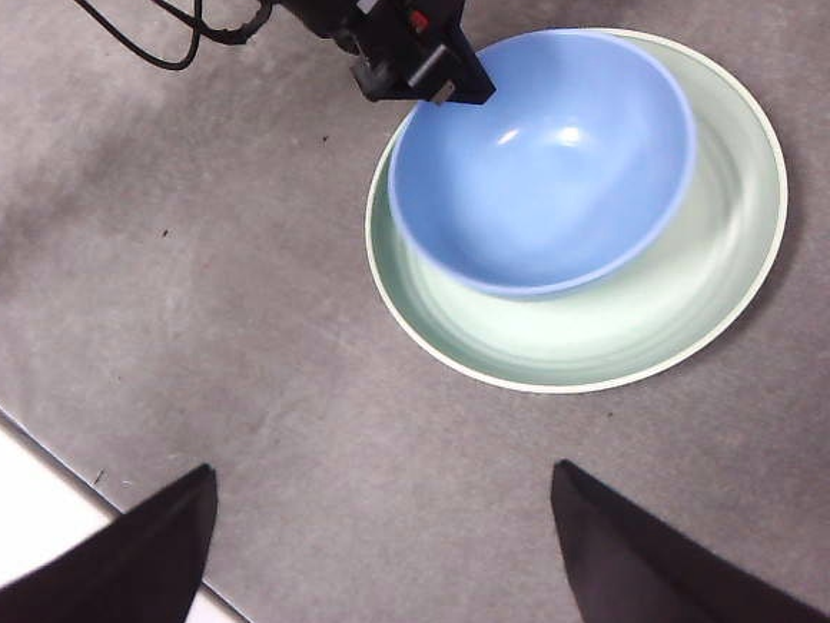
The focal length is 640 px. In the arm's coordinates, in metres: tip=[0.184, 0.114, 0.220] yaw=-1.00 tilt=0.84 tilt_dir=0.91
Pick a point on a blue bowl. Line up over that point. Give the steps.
Blue bowl: pixel (543, 159)
Going straight down, the gripper lands at: (533, 558)
Gap right in the image ≈ 0.024 m
Gap up in the image ≈ 0.209 m
Image right, in the arm's axes = (cos(yaw), sin(yaw)) = (cos(-1.00), sin(-1.00)) = (0.540, -0.841)
Image up, in the arm's axes = (-sin(yaw), cos(yaw)) = (0.841, 0.540)
Move = gap right * image right + gap up * image up = 0.024 * (0.540, -0.841) + 0.209 * (0.841, 0.540) = (0.189, 0.093) m
Target = tip + move = (0.184, 0.114) + (0.189, 0.093) = (0.373, 0.207) m
Distance to move = sqrt(0.189^2 + 0.093^2) = 0.211 m
Already lined up (within 0.02 m)? 0.211 >= 0.02, so no
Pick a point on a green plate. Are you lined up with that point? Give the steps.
Green plate: pixel (630, 331)
Going straight down, the gripper lands at: (533, 558)
Gap right in the image ≈ 0.056 m
Gap up in the image ≈ 0.102 m
Image right, in the arm's axes = (cos(yaw), sin(yaw)) = (cos(-1.00), sin(-1.00)) = (0.540, -0.841)
Image up, in the arm's axes = (-sin(yaw), cos(yaw)) = (0.841, 0.540)
Move = gap right * image right + gap up * image up = 0.056 * (0.540, -0.841) + 0.102 * (0.841, 0.540) = (0.116, 0.008) m
Target = tip + move = (0.184, 0.114) + (0.116, 0.008) = (0.300, 0.122) m
Distance to move = sqrt(0.116^2 + 0.008^2) = 0.116 m
Lined up (within 0.02 m)? 0.116 >= 0.02, so no
